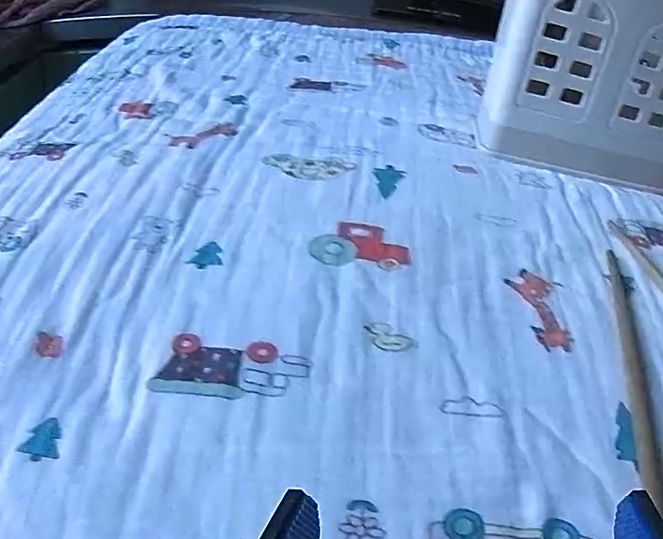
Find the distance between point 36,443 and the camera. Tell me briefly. Measured from the camera, point 36,443 is 17.4 centimetres away.
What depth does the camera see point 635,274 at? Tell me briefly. From where the picture was taken, point 635,274 is about 26.9 centimetres away.
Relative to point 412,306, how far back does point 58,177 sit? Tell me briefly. Subtracting the depth of point 412,306 from that of point 58,177 gives 6.7 centimetres.
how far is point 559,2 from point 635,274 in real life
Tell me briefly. The estimated distance from point 559,2 to point 635,274 is 16.6 centimetres.
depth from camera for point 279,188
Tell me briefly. The camera is separated from point 279,188 by 30.4 centimetres.
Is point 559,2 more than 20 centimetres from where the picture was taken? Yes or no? yes
